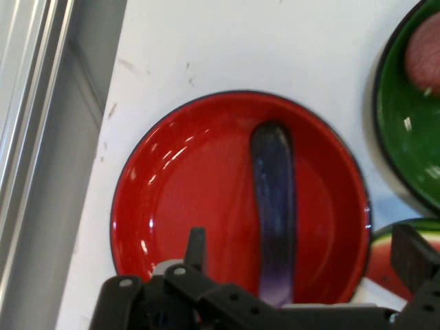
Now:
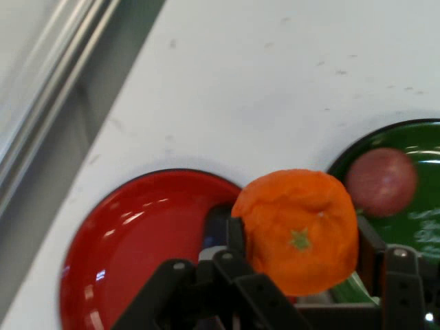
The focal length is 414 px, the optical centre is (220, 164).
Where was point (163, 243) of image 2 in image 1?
[212, 178]
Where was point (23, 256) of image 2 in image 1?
[60, 230]
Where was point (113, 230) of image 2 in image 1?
[157, 175]
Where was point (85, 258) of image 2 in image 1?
[134, 210]
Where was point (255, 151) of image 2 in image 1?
[289, 57]
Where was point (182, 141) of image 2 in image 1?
[205, 66]
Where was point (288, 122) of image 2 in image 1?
[319, 15]
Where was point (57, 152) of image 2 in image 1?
[66, 118]
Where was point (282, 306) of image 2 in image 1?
on the gripper
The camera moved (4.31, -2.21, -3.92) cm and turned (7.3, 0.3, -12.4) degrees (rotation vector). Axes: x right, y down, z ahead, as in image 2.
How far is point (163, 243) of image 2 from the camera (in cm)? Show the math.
Same point in image 1: (212, 178)
Lens distortion: small
Without the rotation = (212, 178) rotated by (-7.3, -0.3, 12.4) degrees = (201, 229)
Shift in x = 201 - 163 = 38 px
Pixels from centre = 201 - 220 = -19 px
Depth = (focal length * move right - pixels from centre * move ahead) / shift = (414 * 4.31 - (-19) * (-3.92)) / 38 = (1784.34 - 74.48) / 38 = 1709.86 / 38 = 45.0 cm
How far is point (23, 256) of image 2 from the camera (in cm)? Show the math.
Same point in image 1: (60, 230)
Lens distortion: small
Without the rotation = (60, 230) rotated by (-7.3, -0.3, 12.4) degrees = (37, 248)
Shift in x = 37 - 23 = 14 px
Pixels from centre = 37 - 220 = -183 px
Depth = (focal length * move right - pixels from centre * move ahead) / shift = (414 * 4.31 - (-183) * (-3.92)) / 14 = (1784.34 - 717.36) / 14 = 1066.98 / 14 = 76.2 cm
